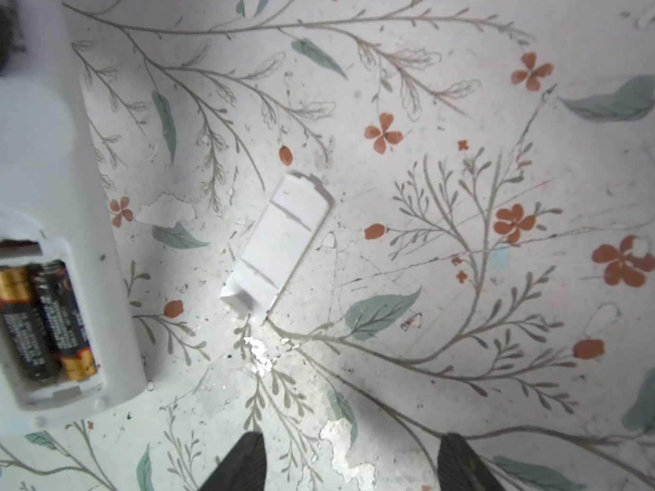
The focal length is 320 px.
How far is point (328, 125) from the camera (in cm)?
13.0
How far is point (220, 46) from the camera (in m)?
0.143
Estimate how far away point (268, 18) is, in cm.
13.7
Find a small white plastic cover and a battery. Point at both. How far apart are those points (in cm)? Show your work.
Small white plastic cover: at (290, 220), depth ≈ 13.2 cm
Battery: at (51, 283), depth ≈ 11.3 cm
Offset across the image ≈ 8.6 cm
Depth offset = 13.2 - 11.3 = 1.9 cm
Straight-line distance = √(offset across the image² + depth offset²) = √(8.6² + 1.9²) = 8.8 cm
